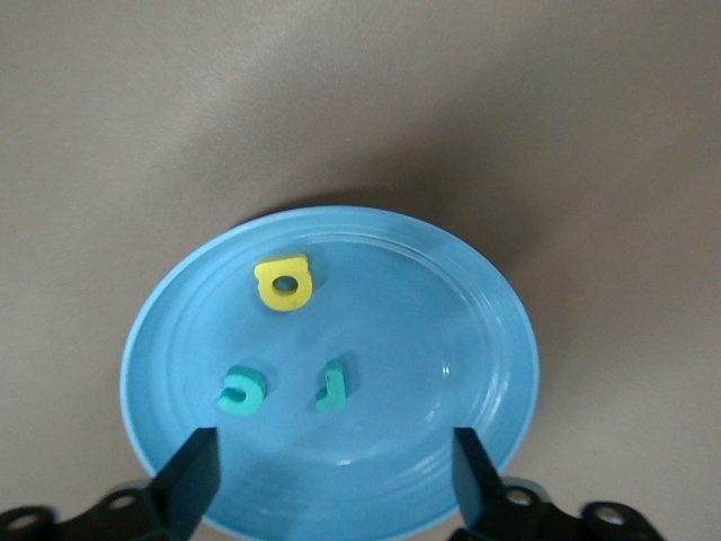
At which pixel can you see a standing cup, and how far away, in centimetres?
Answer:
Not in this picture.
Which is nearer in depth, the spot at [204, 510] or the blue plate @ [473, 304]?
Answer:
spot at [204, 510]
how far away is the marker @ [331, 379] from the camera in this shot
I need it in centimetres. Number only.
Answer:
Marker not found.
